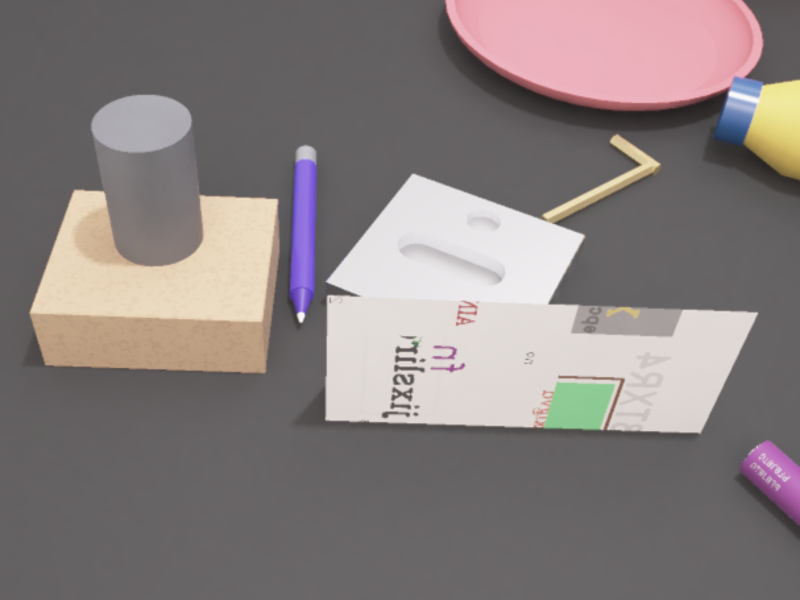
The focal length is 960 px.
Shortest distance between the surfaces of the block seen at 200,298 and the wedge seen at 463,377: 2.3cm
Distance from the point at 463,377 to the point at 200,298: 9.5cm
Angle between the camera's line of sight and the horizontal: 46 deg
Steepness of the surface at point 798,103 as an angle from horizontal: 38 deg
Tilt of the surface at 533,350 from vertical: 0 deg
